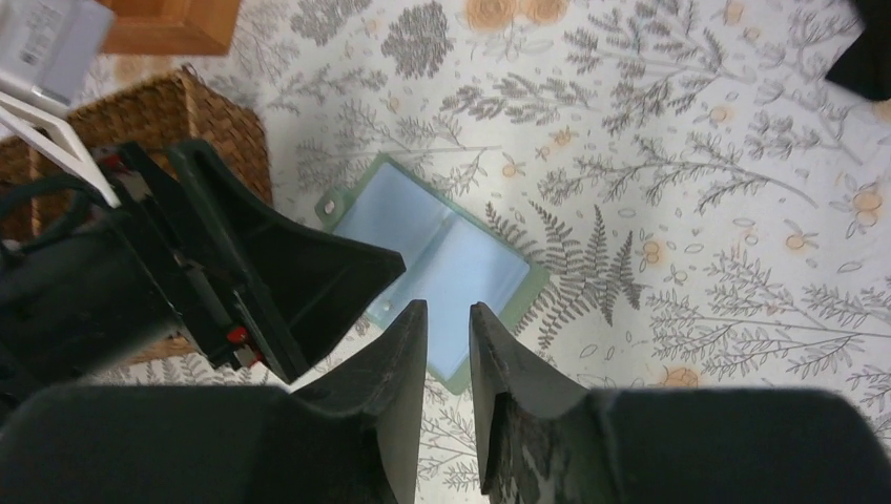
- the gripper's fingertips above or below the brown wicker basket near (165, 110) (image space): below
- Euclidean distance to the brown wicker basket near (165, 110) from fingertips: 33.4 centimeters
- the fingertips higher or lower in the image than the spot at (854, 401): higher
